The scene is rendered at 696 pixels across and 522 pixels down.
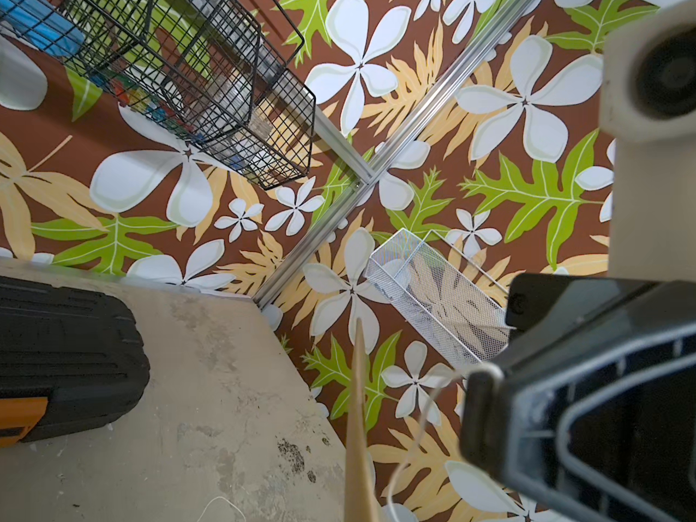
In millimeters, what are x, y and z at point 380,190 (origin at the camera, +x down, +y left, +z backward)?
(-145, -73, -812)

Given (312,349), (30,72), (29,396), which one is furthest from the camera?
(312,349)

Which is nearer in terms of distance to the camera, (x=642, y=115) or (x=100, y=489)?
(x=642, y=115)

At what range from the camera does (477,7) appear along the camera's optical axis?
0.69m

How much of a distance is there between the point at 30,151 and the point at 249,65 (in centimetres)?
25.9

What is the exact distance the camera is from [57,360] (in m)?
0.32

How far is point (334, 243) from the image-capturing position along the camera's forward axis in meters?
0.84

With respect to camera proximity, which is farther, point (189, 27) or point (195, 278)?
point (195, 278)

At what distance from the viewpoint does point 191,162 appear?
21.28 inches

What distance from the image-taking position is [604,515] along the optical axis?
0.225 feet

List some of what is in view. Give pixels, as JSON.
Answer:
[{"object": "white string", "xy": [403, 461]}]

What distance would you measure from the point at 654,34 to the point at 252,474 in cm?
52.9

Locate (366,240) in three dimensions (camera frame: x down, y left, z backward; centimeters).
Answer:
(-4.1, -4.1, -80.3)

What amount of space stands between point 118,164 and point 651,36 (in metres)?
0.54

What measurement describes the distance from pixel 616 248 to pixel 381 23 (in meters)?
0.56

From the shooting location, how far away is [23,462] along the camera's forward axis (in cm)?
30.3

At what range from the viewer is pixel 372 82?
651 millimetres

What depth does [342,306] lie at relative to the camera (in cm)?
80.0
